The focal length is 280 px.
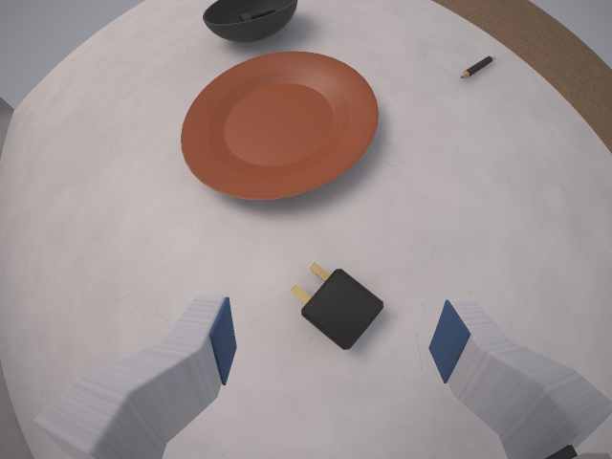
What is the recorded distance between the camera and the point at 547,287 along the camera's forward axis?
188 millimetres

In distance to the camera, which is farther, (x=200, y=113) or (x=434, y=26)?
(x=434, y=26)

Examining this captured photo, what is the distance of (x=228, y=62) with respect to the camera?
0.321m

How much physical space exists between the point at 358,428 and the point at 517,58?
0.537 m

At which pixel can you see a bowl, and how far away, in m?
[250,28], 0.281 m

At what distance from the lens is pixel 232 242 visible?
0.233 m

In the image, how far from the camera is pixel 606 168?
0.217m

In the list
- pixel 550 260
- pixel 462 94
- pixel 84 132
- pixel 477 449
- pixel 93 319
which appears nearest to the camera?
pixel 477 449

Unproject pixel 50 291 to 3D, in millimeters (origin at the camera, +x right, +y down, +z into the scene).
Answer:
(-323, 78, 237)

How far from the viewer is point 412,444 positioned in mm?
162

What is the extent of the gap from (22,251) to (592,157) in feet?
2.771

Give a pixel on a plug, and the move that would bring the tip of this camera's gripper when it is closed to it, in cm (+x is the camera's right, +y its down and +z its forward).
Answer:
(339, 307), offset (1.4, 2.4, 10.7)

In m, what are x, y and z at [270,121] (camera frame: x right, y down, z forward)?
(-0.037, -0.111, 0.269)

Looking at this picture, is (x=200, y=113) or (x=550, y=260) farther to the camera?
(x=200, y=113)

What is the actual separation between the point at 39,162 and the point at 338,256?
1.758 ft

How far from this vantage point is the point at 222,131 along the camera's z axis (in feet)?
0.887

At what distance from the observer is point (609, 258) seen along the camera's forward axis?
182 mm

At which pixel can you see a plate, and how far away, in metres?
[278, 125], 0.266 metres

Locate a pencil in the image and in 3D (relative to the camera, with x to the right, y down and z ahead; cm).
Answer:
(478, 66), at (22.9, -21.6, 27.2)

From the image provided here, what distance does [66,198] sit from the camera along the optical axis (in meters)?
0.280

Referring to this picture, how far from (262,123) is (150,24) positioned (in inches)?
19.01
